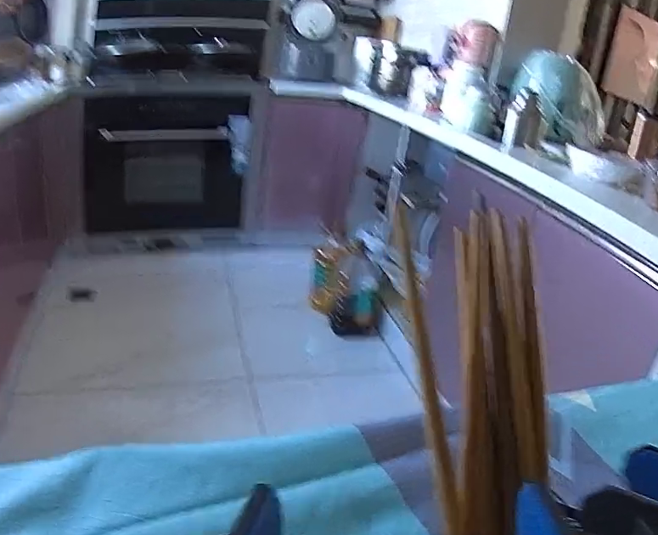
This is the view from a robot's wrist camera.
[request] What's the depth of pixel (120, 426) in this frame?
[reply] 132.6 cm.
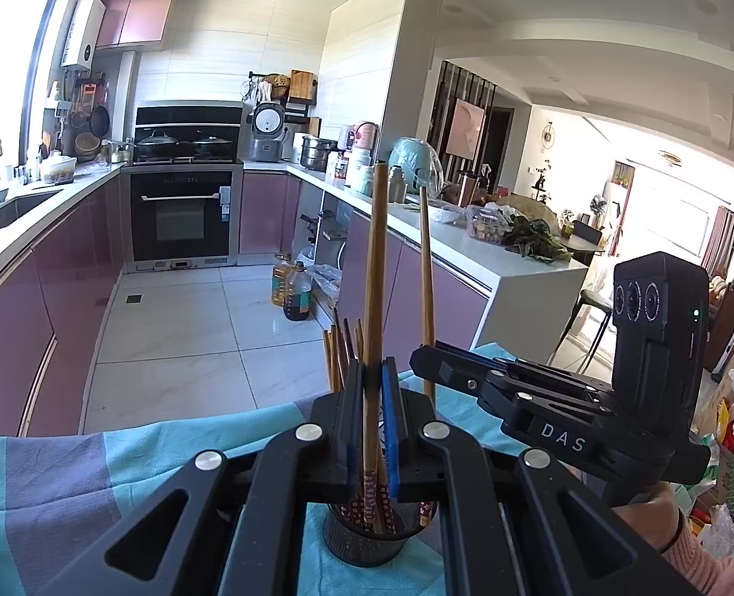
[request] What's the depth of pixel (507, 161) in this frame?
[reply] 425.4 cm.
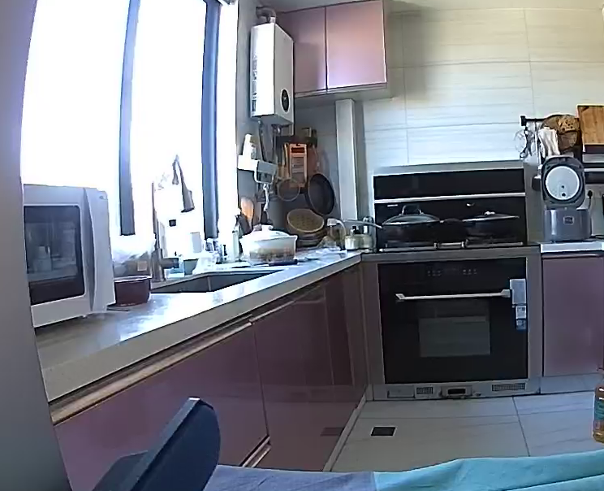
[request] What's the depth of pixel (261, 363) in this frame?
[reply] 122.6 cm.
